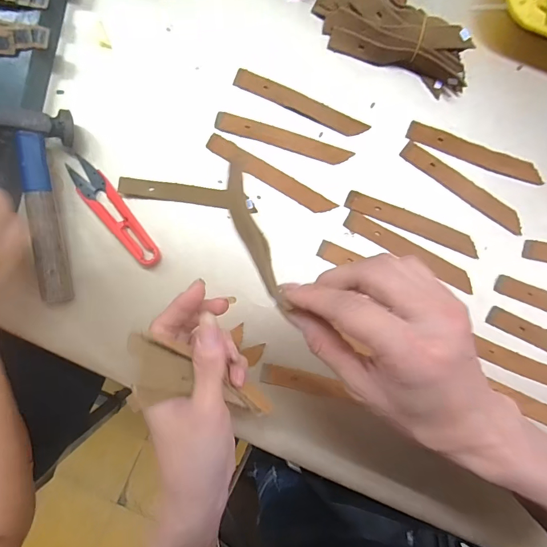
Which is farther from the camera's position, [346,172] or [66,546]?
[66,546]

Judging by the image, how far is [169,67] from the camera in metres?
0.354

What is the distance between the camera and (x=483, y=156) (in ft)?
1.185

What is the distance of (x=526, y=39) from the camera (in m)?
0.360

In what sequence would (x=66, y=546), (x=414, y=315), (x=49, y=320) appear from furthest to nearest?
(x=66, y=546), (x=49, y=320), (x=414, y=315)

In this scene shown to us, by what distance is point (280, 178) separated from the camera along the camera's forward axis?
355 millimetres

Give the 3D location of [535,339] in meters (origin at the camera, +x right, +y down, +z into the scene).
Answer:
(0.231, 0.059, 0.364)

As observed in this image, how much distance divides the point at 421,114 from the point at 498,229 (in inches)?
4.80

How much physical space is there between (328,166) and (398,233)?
8.6 centimetres

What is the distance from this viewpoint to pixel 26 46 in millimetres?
320

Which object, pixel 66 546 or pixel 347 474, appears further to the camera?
pixel 66 546

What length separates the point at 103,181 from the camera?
0.341m

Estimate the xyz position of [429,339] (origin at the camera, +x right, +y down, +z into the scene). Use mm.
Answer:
(69, 30, 179)

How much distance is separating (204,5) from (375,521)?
1.623 feet

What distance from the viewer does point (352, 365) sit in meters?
0.215

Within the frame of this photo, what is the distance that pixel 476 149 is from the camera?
1.186ft

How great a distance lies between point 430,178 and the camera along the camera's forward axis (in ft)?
1.184

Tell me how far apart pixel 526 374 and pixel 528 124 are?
0.228m

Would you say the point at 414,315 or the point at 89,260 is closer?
the point at 414,315

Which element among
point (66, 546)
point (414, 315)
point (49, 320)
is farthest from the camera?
point (66, 546)

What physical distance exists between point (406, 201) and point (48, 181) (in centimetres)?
31.2

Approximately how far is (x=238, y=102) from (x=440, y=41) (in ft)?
0.563

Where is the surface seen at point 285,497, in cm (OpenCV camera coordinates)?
(1.2, 24.1, 41.2)
